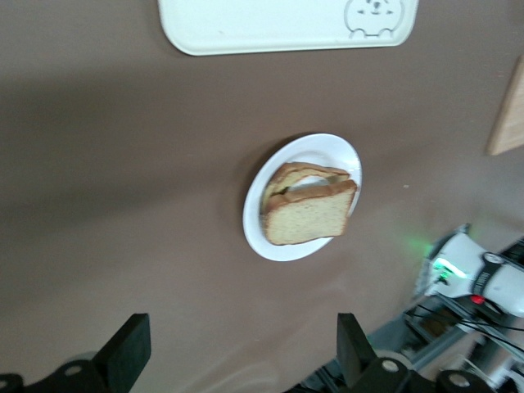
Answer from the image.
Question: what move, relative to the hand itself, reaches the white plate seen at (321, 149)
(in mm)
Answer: right by 96 / up by 111 / forward by 329

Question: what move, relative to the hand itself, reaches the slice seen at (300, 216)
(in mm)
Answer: right by 64 / up by 10 / forward by 313

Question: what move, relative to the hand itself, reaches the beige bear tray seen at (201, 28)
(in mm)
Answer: left by 60 / up by 233 / forward by 201

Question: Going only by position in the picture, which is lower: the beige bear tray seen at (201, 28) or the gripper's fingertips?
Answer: the gripper's fingertips

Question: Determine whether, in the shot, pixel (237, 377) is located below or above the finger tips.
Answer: below

